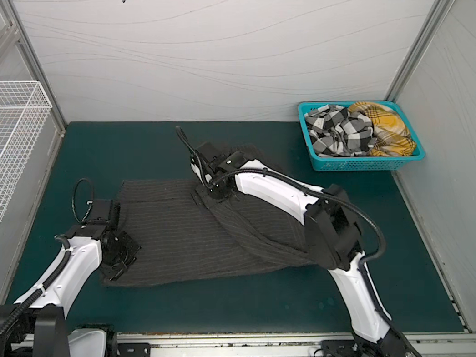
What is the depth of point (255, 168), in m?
0.69
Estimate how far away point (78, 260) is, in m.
0.55
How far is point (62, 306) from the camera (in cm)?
45.3
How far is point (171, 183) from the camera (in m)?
1.06
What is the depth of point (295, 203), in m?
0.60
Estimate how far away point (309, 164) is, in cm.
112.4
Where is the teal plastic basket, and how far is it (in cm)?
(321, 163), 106.5 cm
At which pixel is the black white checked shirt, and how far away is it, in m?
(335, 130), 1.119 m
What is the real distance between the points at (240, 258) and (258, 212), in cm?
14.4
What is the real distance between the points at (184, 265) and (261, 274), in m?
0.21
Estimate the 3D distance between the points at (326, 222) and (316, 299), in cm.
39.3
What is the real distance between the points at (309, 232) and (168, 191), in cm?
56.6
